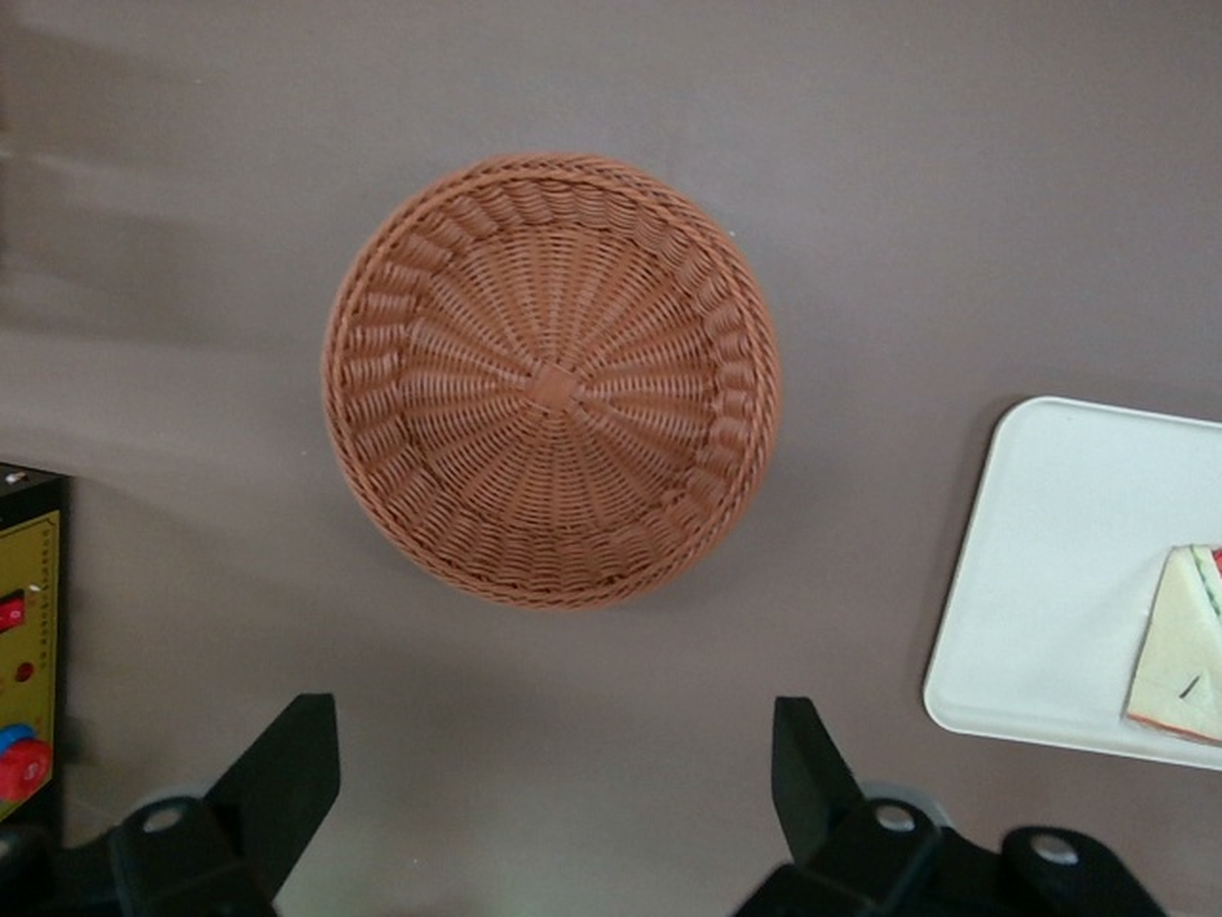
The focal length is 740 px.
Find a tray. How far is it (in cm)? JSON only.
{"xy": [1068, 575], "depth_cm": 55.2}
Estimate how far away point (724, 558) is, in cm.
55.6
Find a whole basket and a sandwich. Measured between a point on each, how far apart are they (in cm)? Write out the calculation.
Whole basket: pixel (554, 383), depth: about 51.1 cm
Sandwich: pixel (1182, 640), depth: about 53.7 cm
Offset in the image plane: about 49.2 cm
Depth offset = 53.7 - 51.1 = 2.6 cm
Total distance = sqrt(offset in the image plane^2 + depth offset^2) = sqrt(49.2^2 + 2.6^2) = 49.3 cm
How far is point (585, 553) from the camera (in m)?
0.529
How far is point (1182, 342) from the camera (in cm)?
51.4
